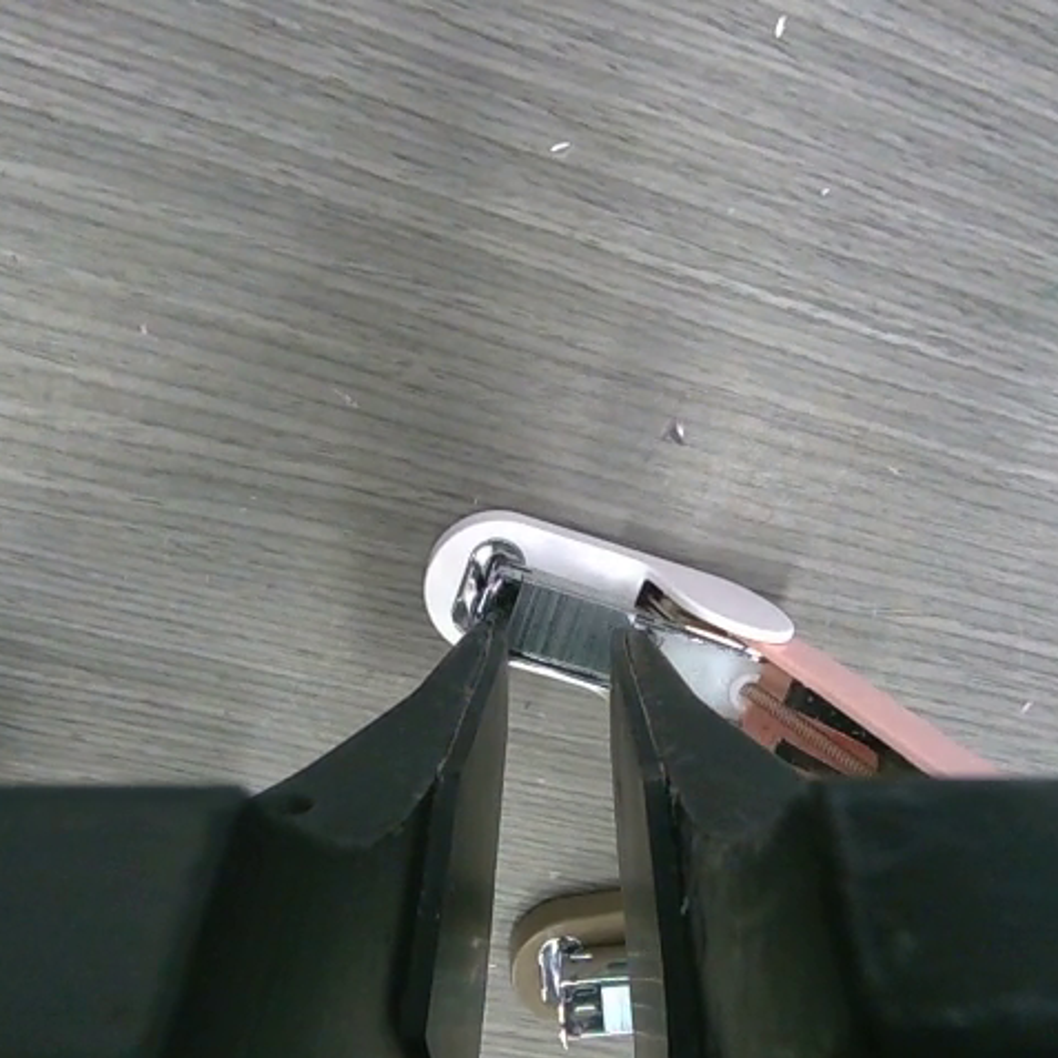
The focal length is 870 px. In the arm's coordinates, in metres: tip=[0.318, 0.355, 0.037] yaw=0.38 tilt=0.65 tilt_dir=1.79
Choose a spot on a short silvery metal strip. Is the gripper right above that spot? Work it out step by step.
Short silvery metal strip: pixel (564, 628)
Where the gripper would land: (551, 619)
Offset right in the image ≈ 0.002 m
Offset up in the image ≈ -0.002 m
Image right, in the arm's axes = (cos(yaw), sin(yaw)) = (cos(0.38), sin(0.38)) = (0.929, 0.371)
Image up, in the arm's axes = (-sin(yaw), cos(yaw)) = (-0.371, 0.929)
Move = offset right × image right + offset up × image up = 0.002 × (0.929, 0.371) + (-0.002) × (-0.371, 0.929) = (0.003, -0.001) m
Goal = tip + move = (0.318, 0.355) + (0.003, -0.001) = (0.321, 0.354) m
Length of the move = √(0.003² + (-0.001)²) = 0.003 m
Lined up (within 0.02 m)? 0.003 < 0.02, so yes
